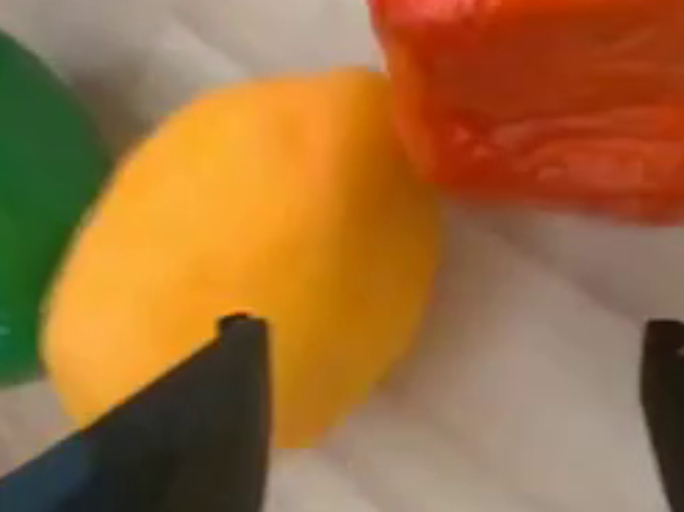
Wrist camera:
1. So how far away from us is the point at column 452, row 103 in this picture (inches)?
Roughly 3.6 inches from the viewpoint.
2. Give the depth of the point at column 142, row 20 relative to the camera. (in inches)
The depth is 8.1 inches.
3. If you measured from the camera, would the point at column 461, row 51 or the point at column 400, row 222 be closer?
Looks like the point at column 461, row 51.
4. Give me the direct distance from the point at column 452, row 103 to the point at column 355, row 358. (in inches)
My estimate is 2.2 inches.
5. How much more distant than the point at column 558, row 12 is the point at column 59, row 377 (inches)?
The point at column 59, row 377 is farther by 2.7 inches.
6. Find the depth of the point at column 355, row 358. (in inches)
The depth is 5.4 inches.
